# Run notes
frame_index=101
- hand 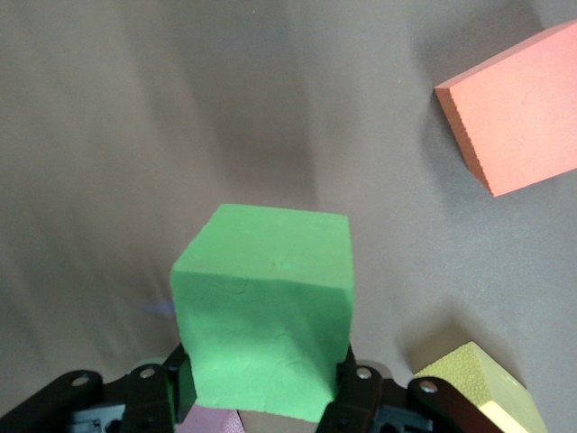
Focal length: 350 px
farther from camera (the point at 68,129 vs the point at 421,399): The point at 68,129
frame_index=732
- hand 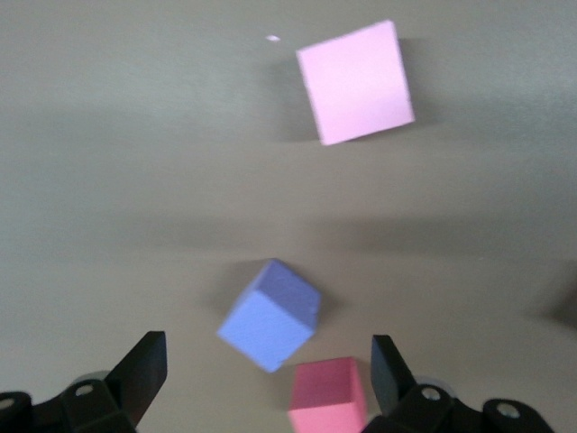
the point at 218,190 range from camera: 31.9 cm
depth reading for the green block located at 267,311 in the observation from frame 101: 11.8 cm
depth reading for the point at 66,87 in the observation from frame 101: 26.9 cm
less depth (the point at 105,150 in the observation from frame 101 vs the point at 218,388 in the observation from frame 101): The point at 218,388 in the observation from frame 101
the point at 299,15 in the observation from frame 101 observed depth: 21.5 cm
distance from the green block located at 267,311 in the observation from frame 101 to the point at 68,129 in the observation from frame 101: 26.2 cm
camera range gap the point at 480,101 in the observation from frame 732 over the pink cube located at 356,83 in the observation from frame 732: 4.7 cm
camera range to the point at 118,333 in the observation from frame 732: 38.8 cm
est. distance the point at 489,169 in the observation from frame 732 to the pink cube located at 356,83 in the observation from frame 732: 14.1 cm
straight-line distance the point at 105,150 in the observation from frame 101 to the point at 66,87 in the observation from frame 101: 5.4 cm
